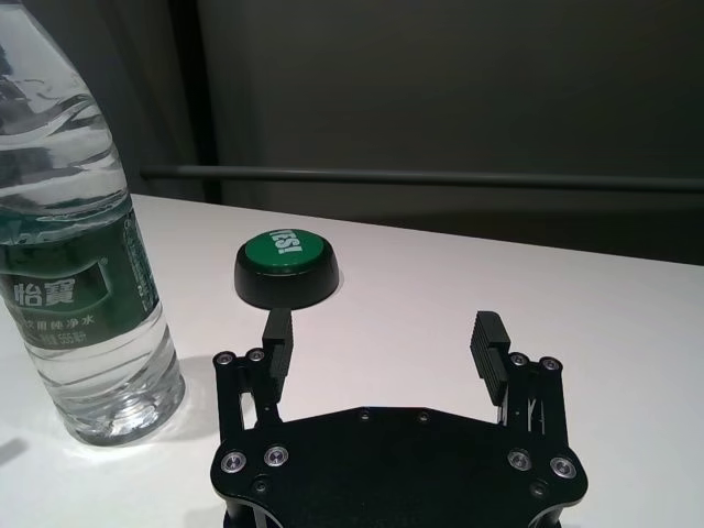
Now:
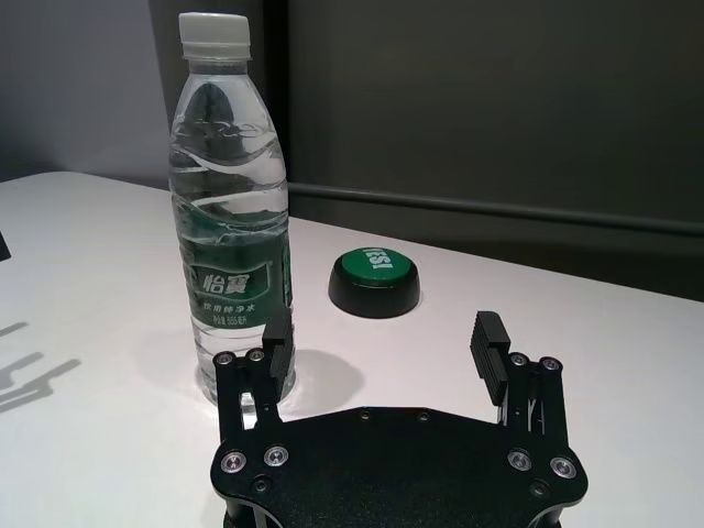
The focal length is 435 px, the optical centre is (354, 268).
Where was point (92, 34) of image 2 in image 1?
out of view
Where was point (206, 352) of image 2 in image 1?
[47, 379]
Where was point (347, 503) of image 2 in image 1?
on the gripper
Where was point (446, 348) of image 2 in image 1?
[365, 336]
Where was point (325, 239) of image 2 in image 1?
[240, 225]
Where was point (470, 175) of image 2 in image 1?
[406, 146]
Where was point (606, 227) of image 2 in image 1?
[546, 189]
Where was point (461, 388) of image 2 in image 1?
[379, 383]
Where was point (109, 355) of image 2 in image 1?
out of view
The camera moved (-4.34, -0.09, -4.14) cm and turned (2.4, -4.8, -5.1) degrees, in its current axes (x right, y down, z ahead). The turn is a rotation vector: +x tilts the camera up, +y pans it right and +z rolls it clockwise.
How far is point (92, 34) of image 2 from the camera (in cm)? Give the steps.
Match in image 1: out of view, so can't triangulate
Depth: about 57.4 cm
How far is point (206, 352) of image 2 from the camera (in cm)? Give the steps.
Match in image 1: (47, 379)
Lens distortion: small
Corrected for the turn = (47, 379) rotated by (-2.4, 4.8, 5.1) degrees = (87, 367)
Parallax in x = 87 - 206 = -119 px
Pixels from centre = 87 - 354 = -267 px
Depth = (focal length * move right - pixels from centre * move ahead) / parallax = (435 * (-4.34) - (-267) * (-4.14)) / (-119) = (-1887.9 - 1105.38) / (-119) = -2993.28 / (-119) = 25.2 cm
